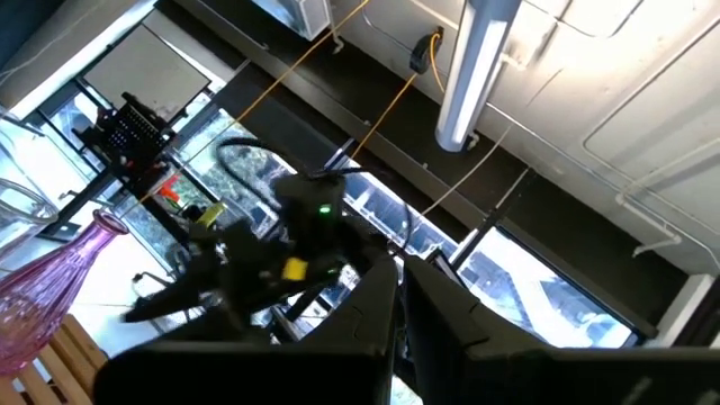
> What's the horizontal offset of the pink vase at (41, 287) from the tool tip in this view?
Close to 29.6cm to the left.
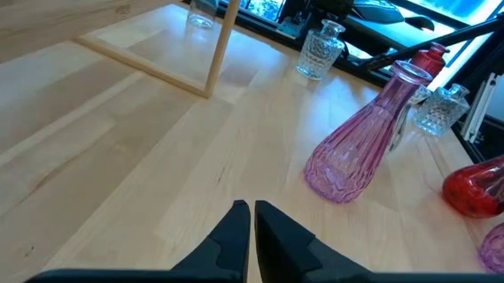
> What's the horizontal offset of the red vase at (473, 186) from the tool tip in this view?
Close to 30.8cm to the right.
